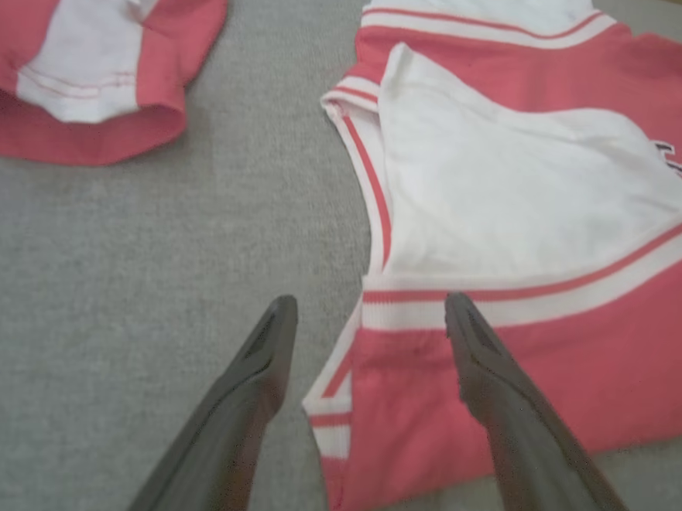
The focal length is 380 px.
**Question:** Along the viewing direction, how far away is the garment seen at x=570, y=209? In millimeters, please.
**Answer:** Roughly 149 mm

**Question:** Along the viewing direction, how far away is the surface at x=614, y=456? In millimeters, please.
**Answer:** Roughly 115 mm

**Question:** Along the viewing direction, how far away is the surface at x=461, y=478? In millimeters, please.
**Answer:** Roughly 104 mm

